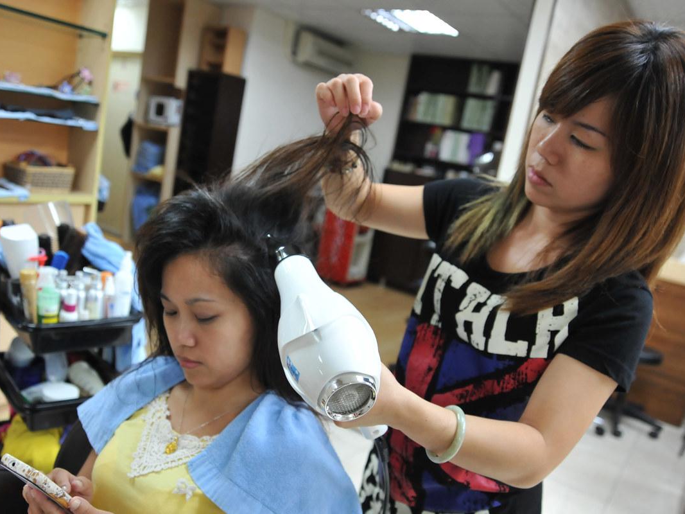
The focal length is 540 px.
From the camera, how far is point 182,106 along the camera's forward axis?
2.49 meters

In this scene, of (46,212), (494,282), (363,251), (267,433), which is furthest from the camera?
(46,212)

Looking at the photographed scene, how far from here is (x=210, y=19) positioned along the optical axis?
5.27 feet

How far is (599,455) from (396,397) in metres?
3.72

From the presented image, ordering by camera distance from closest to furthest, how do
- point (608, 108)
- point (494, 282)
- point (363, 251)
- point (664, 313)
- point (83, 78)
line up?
point (608, 108) → point (494, 282) → point (363, 251) → point (83, 78) → point (664, 313)

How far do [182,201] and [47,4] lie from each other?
5.10 ft

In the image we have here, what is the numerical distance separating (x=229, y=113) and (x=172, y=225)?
2.16 feet

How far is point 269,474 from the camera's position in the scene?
3.05ft

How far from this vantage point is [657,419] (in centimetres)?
446

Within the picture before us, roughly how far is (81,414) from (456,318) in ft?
2.85

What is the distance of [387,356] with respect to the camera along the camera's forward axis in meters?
0.98

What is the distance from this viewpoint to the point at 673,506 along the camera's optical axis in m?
3.26

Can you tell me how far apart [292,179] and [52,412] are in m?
1.07

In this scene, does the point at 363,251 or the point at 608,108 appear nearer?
the point at 608,108

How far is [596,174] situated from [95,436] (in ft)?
3.49

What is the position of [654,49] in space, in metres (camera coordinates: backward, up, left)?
(-0.65, 0.24, -0.36)

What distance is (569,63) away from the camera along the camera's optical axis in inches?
27.6

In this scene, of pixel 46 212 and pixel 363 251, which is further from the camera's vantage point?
pixel 46 212

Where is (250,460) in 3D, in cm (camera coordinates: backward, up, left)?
(-95, -36, 16)

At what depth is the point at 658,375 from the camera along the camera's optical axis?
14.5ft

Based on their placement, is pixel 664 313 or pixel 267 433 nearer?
pixel 267 433

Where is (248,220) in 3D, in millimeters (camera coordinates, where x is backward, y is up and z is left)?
(-905, 63, 162)

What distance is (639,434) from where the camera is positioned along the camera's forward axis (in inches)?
164
